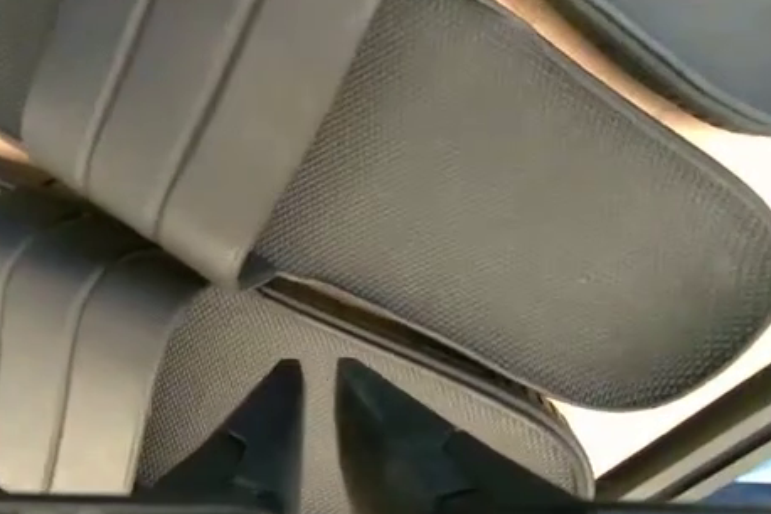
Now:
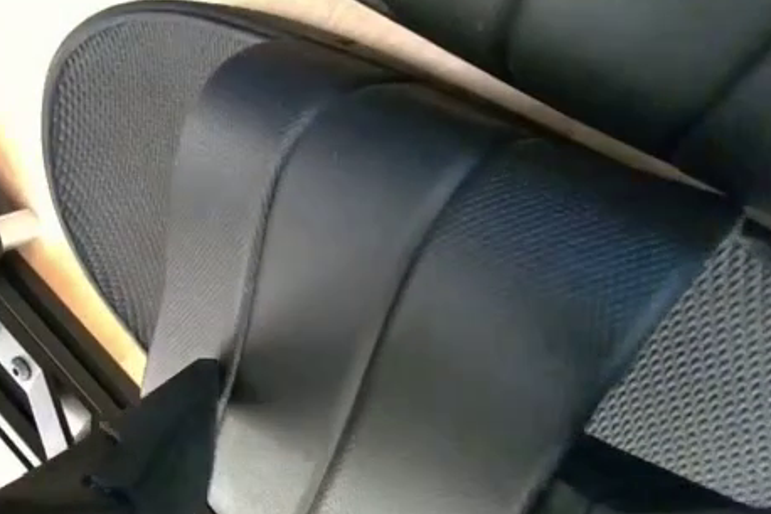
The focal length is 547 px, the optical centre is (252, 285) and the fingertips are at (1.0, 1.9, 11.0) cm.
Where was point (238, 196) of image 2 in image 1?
out of view
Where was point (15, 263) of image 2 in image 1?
out of view
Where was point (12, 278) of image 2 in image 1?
out of view
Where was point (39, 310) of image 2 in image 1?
out of view
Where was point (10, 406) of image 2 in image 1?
out of view
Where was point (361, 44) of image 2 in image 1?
[58, 182]
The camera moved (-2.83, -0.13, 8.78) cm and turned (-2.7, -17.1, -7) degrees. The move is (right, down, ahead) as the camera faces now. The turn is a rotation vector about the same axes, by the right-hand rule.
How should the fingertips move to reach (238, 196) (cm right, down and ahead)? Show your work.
In image 1: out of view, so can't triangulate
Depth by eye ≈ 10.4 cm
Right of the camera = (x - centre x) × depth / focal length = (238 - 252) × 10.4 / 547 = -0.3 cm
Down from the camera = (y - centre y) × depth / focal length = (196 - 285) × 10.4 / 547 = -1.7 cm
From the fingertips = (right, down, depth) - fingertips = (-0.3, -1.7, 10.4) - (1.0, 1.9, 11.0) = (-1.3, -3.6, -0.6) cm
Between the fingers? no
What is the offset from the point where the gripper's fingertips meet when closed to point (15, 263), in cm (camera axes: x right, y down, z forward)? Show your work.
In image 1: out of view, so can't triangulate
Depth by eye ≈ 21.4 cm
Right of the camera = (x - centre x) × depth / focal length = (15 - 252) × 21.4 / 547 = -9.3 cm
Down from the camera = (y - centre y) × depth / focal length = (263 - 285) × 21.4 / 547 = -0.9 cm
From the fingertips = (right, down, depth) - fingertips = (-9.3, -0.9, 21.4) - (1.0, 1.9, 11.0) = (-10.3, -2.8, 10.4) cm
Between the fingers? no
